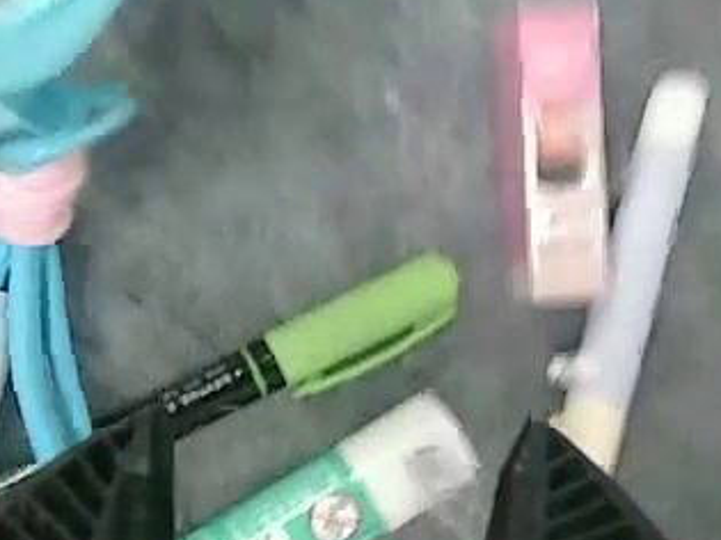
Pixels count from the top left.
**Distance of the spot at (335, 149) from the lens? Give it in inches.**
Maybe 8.7 inches.

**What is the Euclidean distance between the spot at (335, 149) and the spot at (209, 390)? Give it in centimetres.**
Straight line: 5.8 centimetres.

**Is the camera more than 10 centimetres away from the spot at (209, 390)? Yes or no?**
yes

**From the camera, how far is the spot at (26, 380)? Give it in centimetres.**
The depth is 19.7 centimetres.

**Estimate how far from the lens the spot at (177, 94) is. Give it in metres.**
It's roughly 0.214 metres from the lens.

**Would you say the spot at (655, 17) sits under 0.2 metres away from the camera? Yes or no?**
no

